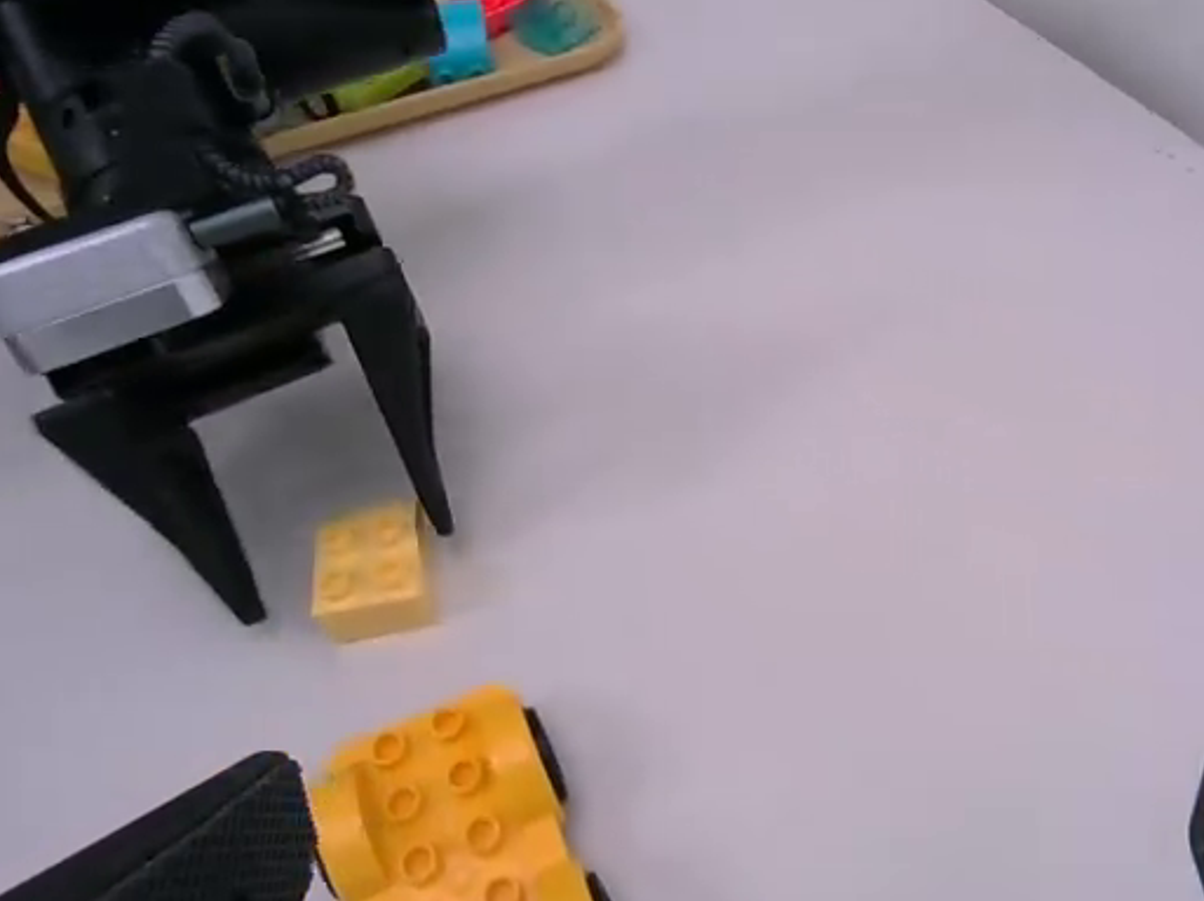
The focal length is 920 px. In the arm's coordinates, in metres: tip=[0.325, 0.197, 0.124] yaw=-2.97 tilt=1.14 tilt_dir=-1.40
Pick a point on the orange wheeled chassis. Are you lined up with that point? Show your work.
Orange wheeled chassis: pixel (477, 862)
Where the gripper would land if lowered vertically: below the image
Error right in the image ≈ -0.066 m
Error up in the image ≈ 0.034 m
Image right, in the arm's axes = (cos(yaw), sin(yaw)) = (cos(-2.97), sin(-2.97)) = (-0.985, -0.171)
Image up, in the arm's axes = (-sin(yaw), cos(yaw)) = (0.171, -0.985)
Move = error right × image right + error up × image up = -0.066 × (-0.985, -0.171) + 0.034 × (0.171, -0.985) = (0.071, -0.022) m
New position = tip + move = (0.325, 0.197) + (0.071, -0.022) = (0.396, 0.175) m
Distance to move = √(0.071² + (-0.022)²) = 0.074 m
Lined up (within 0.02 m)? 0.074 ≥ 0.02, so no
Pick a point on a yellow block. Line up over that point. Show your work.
Yellow block: pixel (371, 573)
Where the gripper would land if lowered vertically: below the image
Error right in the image ≈ -0.112 m
Error up in the image ≈ 0.116 m
Image right, in the arm's axes = (cos(yaw), sin(yaw)) = (cos(-2.97), sin(-2.97)) = (-0.985, -0.171)
Image up, in the arm's axes = (-sin(yaw), cos(yaw)) = (0.171, -0.985)
Move = error right × image right + error up × image up = -0.112 × (-0.985, -0.171) + 0.116 × (0.171, -0.985) = (0.130, -0.095) m
New position = tip + move = (0.325, 0.197) + (0.130, -0.095) = (0.455, 0.102) m
Distance to move = √(0.130² + (-0.095)²) = 0.161 m
Lined up already (within 0.02 m)? 0.161 ≥ 0.02, so no
